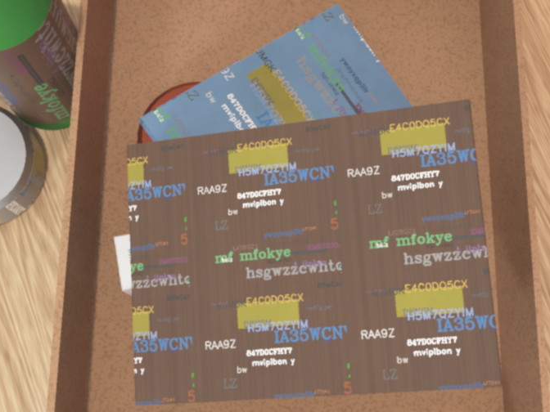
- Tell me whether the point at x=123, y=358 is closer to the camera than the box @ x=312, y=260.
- nope
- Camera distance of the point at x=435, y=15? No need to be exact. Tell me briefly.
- Roughly 56 centimeters.
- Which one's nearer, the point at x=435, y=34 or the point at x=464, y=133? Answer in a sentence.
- It looks like the point at x=464, y=133 is nearer.
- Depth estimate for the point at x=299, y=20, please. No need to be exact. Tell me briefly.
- Roughly 56 centimeters.
